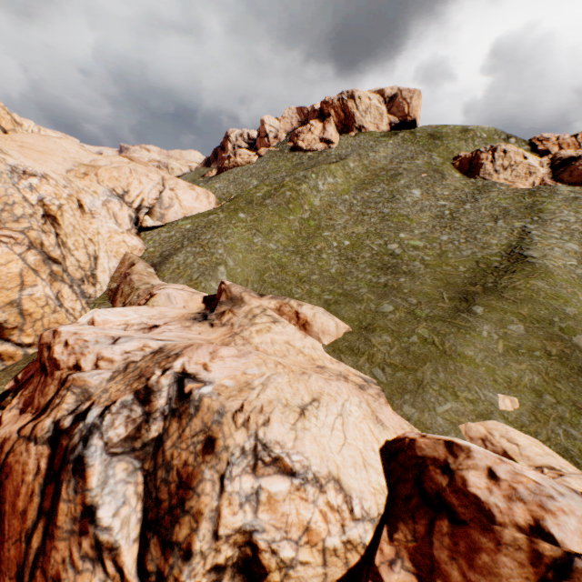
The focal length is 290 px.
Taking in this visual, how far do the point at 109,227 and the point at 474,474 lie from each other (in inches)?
1425

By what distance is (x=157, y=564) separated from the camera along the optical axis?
8031mm

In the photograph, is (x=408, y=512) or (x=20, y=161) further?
(x=20, y=161)

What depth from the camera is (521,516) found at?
757 centimetres

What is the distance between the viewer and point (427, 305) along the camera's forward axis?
937 inches

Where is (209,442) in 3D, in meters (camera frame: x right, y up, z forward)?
(-2.54, -4.73, 9.09)

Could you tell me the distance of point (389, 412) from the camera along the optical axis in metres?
14.9

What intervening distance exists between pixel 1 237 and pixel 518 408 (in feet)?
111

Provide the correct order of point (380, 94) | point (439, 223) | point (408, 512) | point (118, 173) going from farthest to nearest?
point (380, 94) > point (439, 223) > point (118, 173) > point (408, 512)

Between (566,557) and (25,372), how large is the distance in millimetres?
26792

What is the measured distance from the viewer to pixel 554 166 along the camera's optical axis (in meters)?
47.2

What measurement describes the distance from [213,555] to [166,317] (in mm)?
16632

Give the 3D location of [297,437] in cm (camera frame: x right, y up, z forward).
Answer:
(22, -473, 938)

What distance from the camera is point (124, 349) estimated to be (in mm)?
13367

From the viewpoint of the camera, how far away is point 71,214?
87.1 ft

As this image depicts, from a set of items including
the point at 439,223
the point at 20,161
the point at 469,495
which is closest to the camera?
the point at 469,495

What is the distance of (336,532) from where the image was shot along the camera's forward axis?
8.70 m

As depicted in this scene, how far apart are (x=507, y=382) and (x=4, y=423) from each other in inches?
995

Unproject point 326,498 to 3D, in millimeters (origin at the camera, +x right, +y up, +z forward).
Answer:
(1073, -6371, 8922)

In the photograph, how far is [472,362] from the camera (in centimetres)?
1786

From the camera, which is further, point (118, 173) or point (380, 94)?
point (380, 94)

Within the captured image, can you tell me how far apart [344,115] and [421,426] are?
8082 centimetres

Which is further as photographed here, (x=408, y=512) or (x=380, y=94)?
(x=380, y=94)
